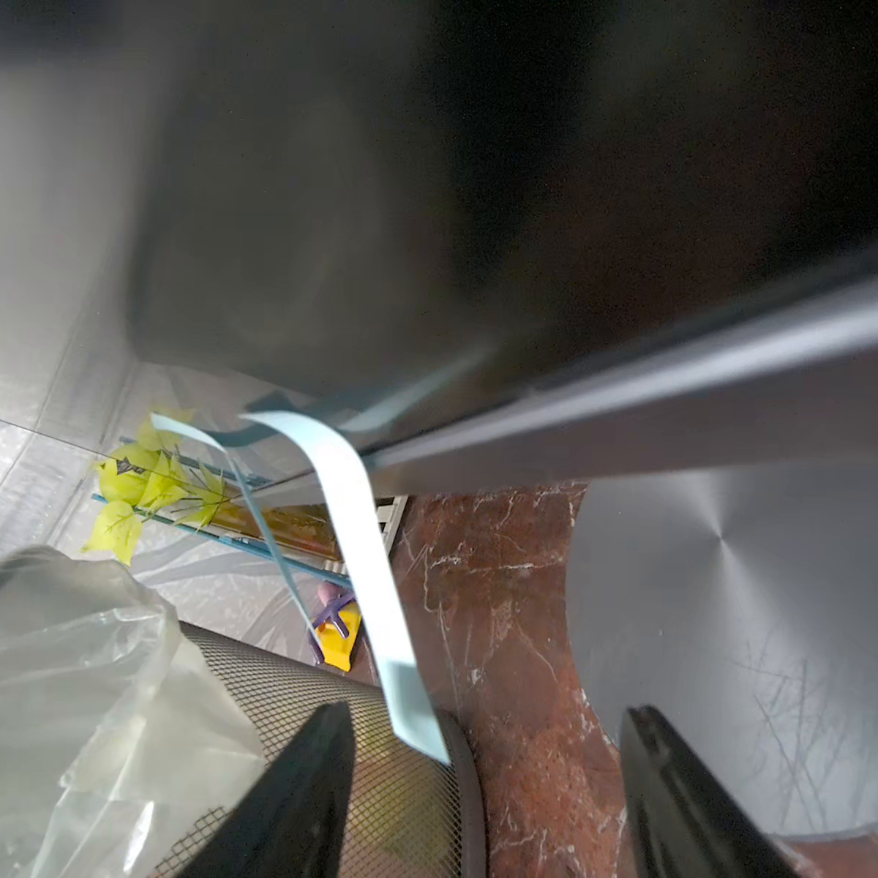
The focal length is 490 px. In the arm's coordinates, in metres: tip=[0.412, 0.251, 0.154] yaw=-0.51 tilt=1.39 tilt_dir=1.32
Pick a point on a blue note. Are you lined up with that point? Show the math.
Blue note: pixel (364, 578)
Where the gripper would land if it went straight down: (847, 819)
Error right in the picture ≈ 0.002 m
Error up in the picture ≈ 0.018 m
Picture right, in the arm's axes = (cos(yaw), sin(yaw)) = (cos(-0.51), sin(-0.51)) = (0.873, -0.488)
Picture up, in the arm's axes = (-sin(yaw), cos(yaw)) = (0.488, 0.873)
Move = error right × picture right + error up × picture up = 0.002 × (0.873, -0.488) + 0.018 × (0.488, 0.873) = (0.011, 0.015) m
Goal = tip + move = (0.412, 0.251) + (0.011, 0.015) = (0.423, 0.266) m
Distance to move = √(0.011² + 0.015²) = 0.019 m
Lined up (within 0.02 m)? 0.019 < 0.02, so yes
